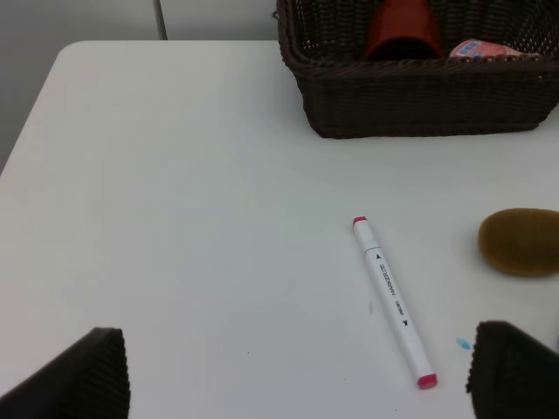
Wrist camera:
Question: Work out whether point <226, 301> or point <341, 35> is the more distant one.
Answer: Point <341, 35>.

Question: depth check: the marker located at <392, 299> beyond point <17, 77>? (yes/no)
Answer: No.

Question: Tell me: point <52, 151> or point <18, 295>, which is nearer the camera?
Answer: Point <18, 295>.

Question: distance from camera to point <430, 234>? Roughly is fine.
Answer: Approximately 47 centimeters.

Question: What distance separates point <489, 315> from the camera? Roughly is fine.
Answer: Approximately 42 centimeters.

